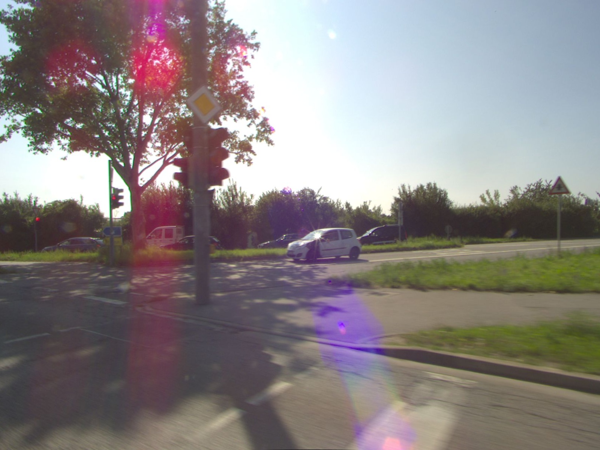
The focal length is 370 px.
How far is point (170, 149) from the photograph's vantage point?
22997 mm

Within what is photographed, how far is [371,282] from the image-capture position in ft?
32.1

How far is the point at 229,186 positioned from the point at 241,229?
165 inches

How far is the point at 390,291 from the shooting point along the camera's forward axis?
882 cm

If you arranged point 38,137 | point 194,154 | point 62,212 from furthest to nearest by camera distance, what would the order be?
point 62,212
point 38,137
point 194,154

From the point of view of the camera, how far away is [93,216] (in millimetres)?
35626

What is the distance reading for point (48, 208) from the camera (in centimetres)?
3516

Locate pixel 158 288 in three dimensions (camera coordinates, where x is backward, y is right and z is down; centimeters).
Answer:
(-983, -376, 162)

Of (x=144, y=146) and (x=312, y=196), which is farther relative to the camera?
(x=312, y=196)

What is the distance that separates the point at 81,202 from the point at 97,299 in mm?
32373

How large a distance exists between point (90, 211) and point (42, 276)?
27.0 m

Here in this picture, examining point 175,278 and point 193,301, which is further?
point 175,278

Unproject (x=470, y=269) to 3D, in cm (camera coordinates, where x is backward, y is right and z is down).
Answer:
(-1144, 537, 134)

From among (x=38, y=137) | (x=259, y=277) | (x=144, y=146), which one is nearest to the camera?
(x=259, y=277)

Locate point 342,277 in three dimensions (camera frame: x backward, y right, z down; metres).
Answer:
(-10.59, 1.25, 1.46)

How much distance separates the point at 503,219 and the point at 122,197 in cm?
4237

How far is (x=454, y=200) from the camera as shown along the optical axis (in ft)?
140

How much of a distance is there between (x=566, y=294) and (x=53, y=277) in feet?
47.8

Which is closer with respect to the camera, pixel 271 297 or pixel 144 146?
pixel 271 297

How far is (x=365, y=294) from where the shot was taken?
8604 mm

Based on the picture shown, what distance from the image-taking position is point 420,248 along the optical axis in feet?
76.8

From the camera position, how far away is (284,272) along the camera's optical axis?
12.8 meters

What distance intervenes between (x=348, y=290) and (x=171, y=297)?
4271mm
